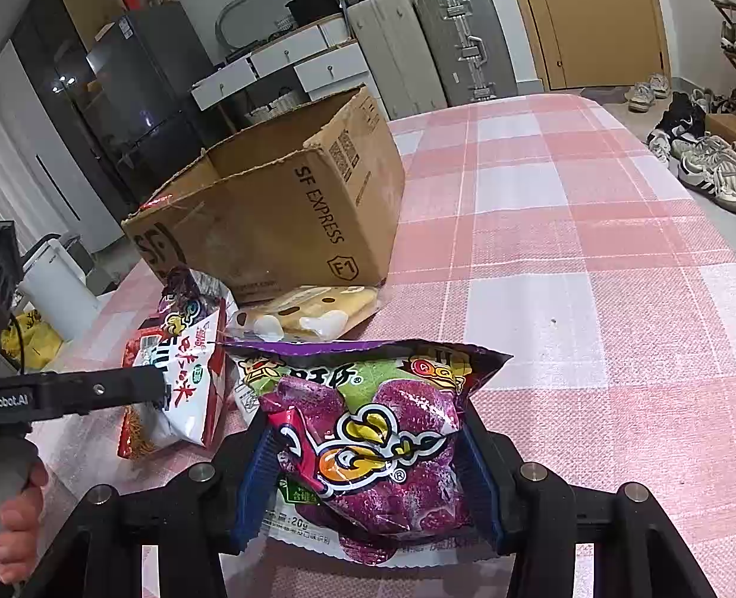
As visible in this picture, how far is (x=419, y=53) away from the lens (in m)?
1.537

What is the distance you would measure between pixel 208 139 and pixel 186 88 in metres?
0.403

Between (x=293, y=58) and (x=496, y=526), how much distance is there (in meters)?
2.141

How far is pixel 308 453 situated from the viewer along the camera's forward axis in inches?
3.93

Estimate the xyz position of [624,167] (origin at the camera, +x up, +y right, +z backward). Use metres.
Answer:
(0.126, 0.240, -0.264)

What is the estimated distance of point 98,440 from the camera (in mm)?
252

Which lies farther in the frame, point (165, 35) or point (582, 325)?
point (165, 35)

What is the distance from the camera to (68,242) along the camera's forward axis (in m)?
1.547

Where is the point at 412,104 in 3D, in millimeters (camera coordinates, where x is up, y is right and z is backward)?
(1051, 241, -1762)

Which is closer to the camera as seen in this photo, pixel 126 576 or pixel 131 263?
pixel 126 576

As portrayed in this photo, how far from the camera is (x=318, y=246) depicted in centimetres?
23.7

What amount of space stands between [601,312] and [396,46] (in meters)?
1.871

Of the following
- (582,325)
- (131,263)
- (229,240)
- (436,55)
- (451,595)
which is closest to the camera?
(451,595)

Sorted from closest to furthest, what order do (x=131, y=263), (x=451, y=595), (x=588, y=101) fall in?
(x=451, y=595) → (x=588, y=101) → (x=131, y=263)

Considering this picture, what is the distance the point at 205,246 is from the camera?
10.21 inches

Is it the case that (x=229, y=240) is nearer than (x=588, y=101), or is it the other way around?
(x=229, y=240)

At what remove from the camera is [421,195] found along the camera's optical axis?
0.341 metres

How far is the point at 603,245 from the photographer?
8.26 inches

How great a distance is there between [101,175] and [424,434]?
3.559 metres

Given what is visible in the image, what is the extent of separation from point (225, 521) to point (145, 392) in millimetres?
156

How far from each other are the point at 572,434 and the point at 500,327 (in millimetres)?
77

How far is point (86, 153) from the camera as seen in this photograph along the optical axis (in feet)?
7.566

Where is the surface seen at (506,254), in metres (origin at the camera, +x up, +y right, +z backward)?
(0.031, 0.096, -0.238)
